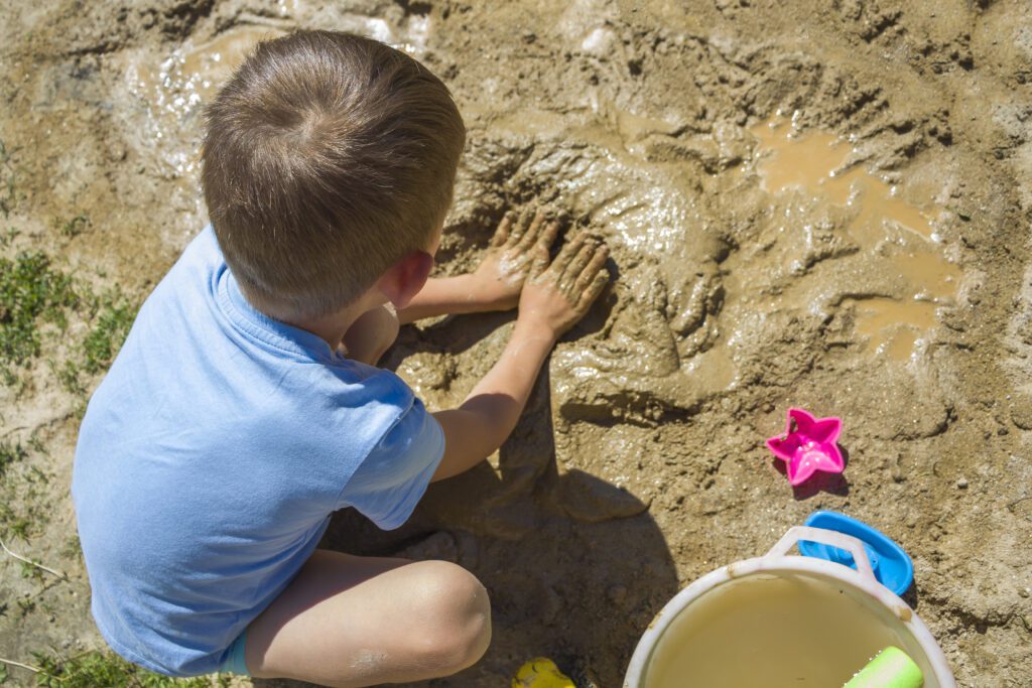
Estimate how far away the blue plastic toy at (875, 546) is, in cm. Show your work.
Endpoints: (804, 525), (913, 571)
True size ≈ 10.2 cm
Apparent size = √((913 - 804)² + (571 - 525)²) = 118 px
Focal length ≈ 1420 px
Depth = focal length × true size / apparent size = 1420 × 10.2 / 118 = 122.7 cm
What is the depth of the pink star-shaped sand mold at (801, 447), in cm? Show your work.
Endpoints: (765, 446), (840, 446)
True size ≈ 6.4 cm
Apparent size = 840 - 765 = 75 px
Depth = focal length × true size / apparent size = 1420 × 6.4 / 75 = 121.2 cm
